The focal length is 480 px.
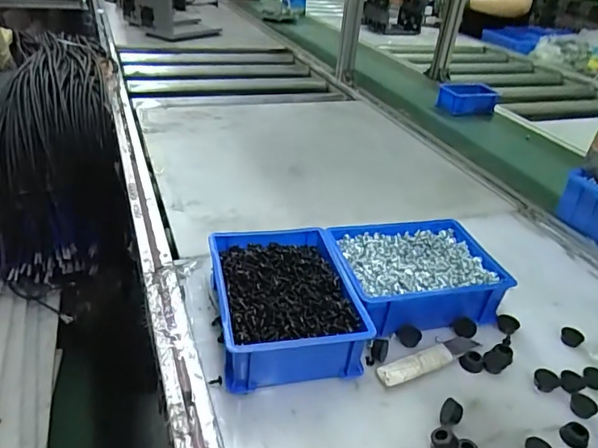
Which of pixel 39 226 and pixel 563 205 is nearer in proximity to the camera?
pixel 563 205

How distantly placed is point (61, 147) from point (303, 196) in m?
0.521

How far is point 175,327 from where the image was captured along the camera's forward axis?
0.537 meters

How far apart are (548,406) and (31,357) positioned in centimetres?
91.2

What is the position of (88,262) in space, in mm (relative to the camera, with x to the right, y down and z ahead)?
(-498, 91, 1138)

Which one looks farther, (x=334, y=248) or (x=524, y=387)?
(x=334, y=248)

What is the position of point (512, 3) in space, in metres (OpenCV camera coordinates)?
(0.981, -1.016, 2.215)

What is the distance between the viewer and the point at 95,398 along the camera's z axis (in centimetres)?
121.9

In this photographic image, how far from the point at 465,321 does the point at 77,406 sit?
3.397 feet

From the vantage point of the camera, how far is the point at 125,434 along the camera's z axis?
1.217m

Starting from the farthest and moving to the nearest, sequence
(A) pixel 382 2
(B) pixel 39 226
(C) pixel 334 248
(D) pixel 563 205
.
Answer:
(A) pixel 382 2
(B) pixel 39 226
(D) pixel 563 205
(C) pixel 334 248

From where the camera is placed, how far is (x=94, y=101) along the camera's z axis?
41.81 inches

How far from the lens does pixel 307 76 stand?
1515 mm

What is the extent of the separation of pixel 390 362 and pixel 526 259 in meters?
0.325

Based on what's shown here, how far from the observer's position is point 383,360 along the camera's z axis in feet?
1.672

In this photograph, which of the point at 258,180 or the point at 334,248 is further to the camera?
the point at 258,180

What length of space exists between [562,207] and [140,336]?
3.388ft

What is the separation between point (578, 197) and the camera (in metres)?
0.780

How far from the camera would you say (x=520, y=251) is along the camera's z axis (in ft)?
2.378

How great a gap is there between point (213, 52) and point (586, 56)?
4.853ft

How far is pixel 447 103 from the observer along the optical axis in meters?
1.262

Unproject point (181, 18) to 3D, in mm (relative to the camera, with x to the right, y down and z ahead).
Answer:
(-493, -863, 2014)

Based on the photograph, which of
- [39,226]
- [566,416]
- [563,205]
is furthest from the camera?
[39,226]
